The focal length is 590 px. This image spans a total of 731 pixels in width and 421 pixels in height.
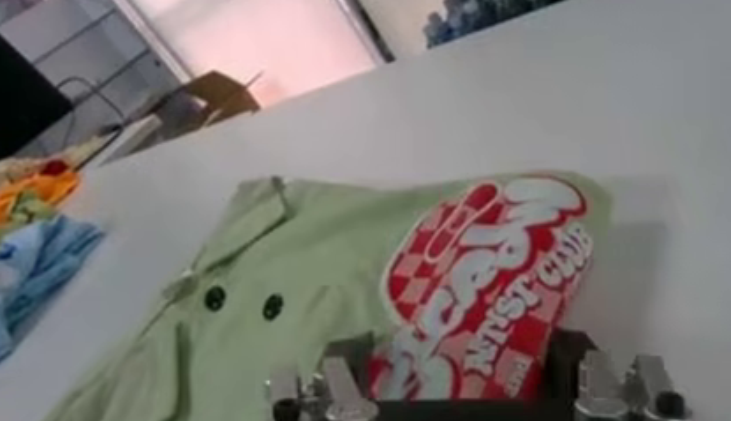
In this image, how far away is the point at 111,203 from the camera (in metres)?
0.85

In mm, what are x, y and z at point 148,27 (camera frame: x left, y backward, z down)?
(1038, -3017, -890)

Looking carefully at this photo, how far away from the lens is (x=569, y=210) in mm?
216

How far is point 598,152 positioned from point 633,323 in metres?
0.12

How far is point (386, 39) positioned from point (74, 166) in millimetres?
1308

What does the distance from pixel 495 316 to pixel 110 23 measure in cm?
321.1

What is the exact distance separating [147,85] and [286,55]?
2.845ft

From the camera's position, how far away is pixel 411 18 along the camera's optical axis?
2165 millimetres

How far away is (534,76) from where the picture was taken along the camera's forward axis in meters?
0.39

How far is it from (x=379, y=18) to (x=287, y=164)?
1832 mm

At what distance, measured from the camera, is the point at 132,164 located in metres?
0.97

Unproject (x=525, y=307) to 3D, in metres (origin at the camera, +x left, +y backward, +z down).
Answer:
(-0.057, -0.203, 0.035)

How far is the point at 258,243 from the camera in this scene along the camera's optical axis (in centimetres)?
40.8

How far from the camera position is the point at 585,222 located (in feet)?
0.70

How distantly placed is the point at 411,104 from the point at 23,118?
130.1cm

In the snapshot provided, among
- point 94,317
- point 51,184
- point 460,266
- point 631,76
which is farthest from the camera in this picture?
point 51,184

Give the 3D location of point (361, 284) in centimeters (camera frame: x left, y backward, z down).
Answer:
(0.1, -30.8, 3.9)

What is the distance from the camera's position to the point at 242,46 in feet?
9.06

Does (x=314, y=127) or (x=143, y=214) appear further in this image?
(x=143, y=214)

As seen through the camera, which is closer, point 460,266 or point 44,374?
point 460,266

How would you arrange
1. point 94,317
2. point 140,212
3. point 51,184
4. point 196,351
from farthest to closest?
1. point 51,184
2. point 140,212
3. point 94,317
4. point 196,351

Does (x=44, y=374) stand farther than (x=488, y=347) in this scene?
Yes

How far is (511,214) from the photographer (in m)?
0.22
